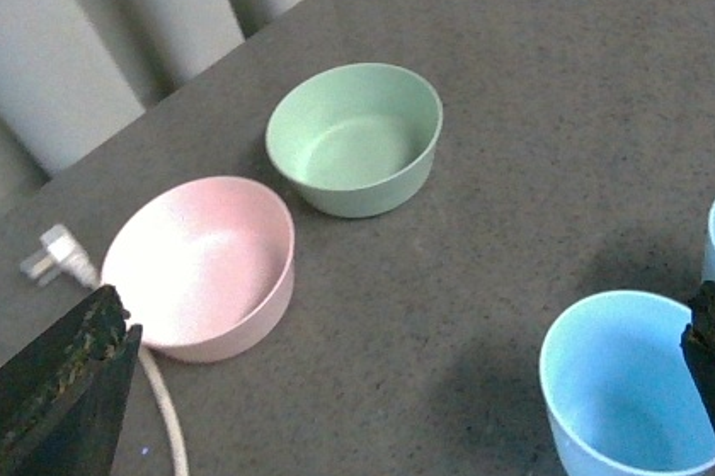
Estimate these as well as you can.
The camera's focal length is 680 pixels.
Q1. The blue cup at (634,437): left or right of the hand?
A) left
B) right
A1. B

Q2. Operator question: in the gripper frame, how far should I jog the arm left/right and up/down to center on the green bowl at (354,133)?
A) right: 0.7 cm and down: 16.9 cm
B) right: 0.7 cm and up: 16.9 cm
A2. A

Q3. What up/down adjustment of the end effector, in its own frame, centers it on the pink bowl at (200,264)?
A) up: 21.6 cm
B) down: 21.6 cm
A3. B

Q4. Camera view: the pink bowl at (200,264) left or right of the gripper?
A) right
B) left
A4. B

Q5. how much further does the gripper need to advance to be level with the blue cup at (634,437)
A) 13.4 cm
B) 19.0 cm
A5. A

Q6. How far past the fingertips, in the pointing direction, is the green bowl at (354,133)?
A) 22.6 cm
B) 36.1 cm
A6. B

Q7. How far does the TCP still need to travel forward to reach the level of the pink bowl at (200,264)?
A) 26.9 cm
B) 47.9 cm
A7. A

